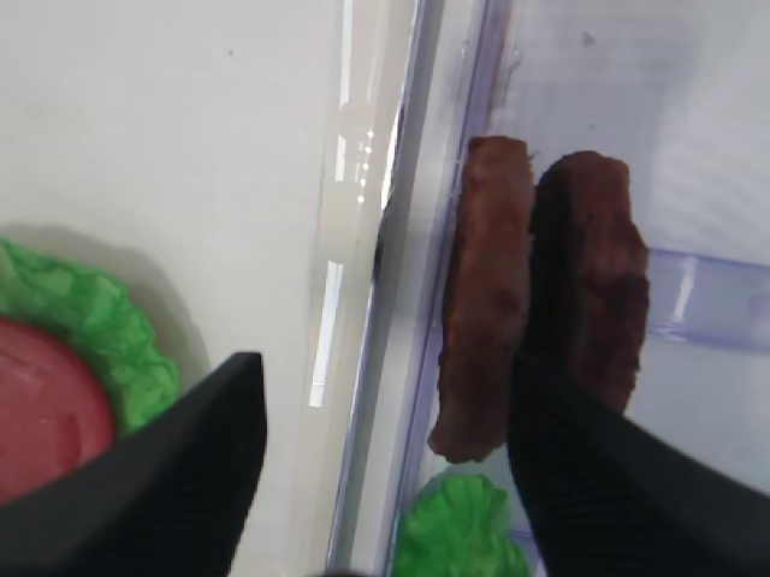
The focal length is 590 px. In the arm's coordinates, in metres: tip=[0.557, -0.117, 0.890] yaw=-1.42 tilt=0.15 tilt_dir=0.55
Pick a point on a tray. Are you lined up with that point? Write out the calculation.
Tray: pixel (350, 242)
Going straight down, the gripper lands at: (400, 270)
Error right in the image ≈ -0.019 m
Error up in the image ≈ 0.011 m
Image right, in the arm's axes = (cos(yaw), sin(yaw)) = (cos(-1.42), sin(-1.42)) = (0.150, -0.989)
Image up, in the arm's axes = (-sin(yaw), cos(yaw)) = (0.989, 0.150)
Move = error right × image right + error up × image up = -0.019 × (0.150, -0.989) + 0.011 × (0.989, 0.150) = (0.008, 0.020) m
Target = tip + move = (0.557, -0.117) + (0.008, 0.020) = (0.565, -0.097) m
Distance to move = √(0.008² + 0.020²) = 0.022 m
Lined up (within 0.02 m)? 0.022 ≥ 0.02, so no
